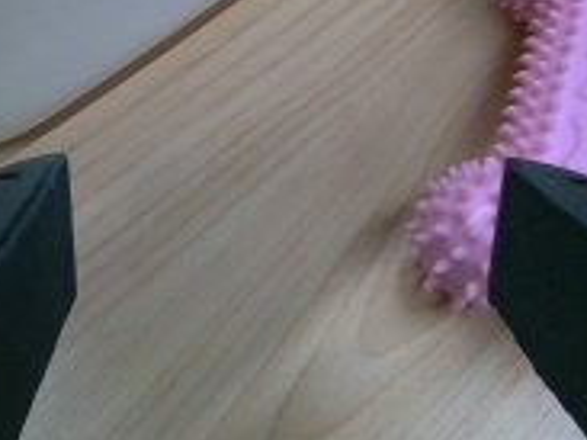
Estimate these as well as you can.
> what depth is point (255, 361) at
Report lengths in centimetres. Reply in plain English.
From the lens, point (255, 361) is about 15.9 cm away.
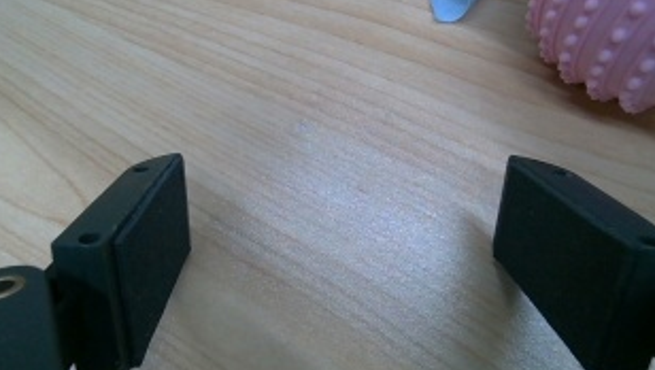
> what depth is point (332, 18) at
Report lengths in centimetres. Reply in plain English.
From the lens, point (332, 18) is about 13.6 cm away.
